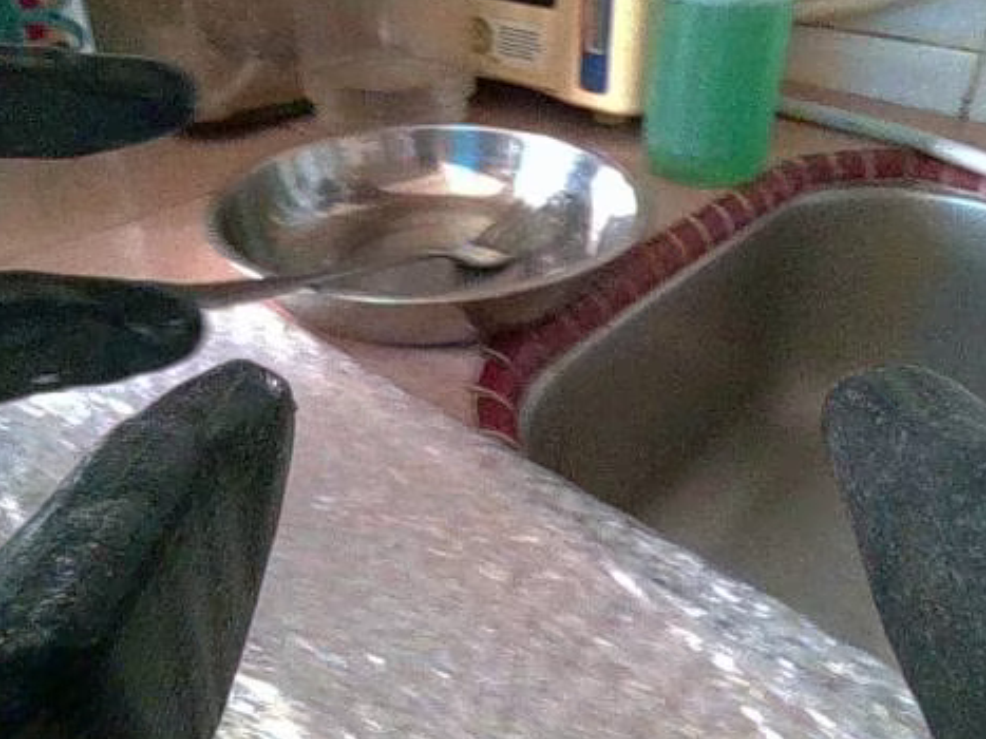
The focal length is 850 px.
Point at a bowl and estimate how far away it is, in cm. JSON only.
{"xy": [400, 195], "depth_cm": 36.9}
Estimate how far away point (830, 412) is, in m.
0.101
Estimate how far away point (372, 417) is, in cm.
23.1
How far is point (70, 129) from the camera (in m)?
0.218
